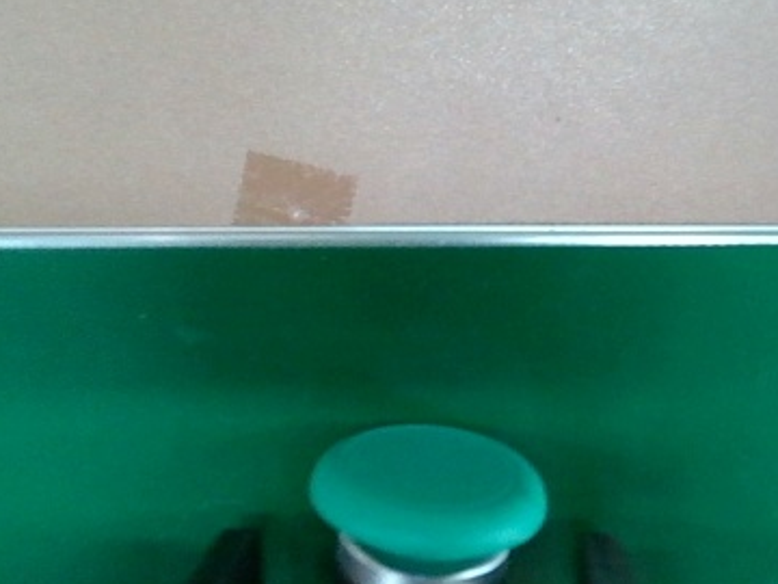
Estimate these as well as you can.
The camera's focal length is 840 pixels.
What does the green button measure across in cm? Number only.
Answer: 3.9
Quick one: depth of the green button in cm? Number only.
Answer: 13.8
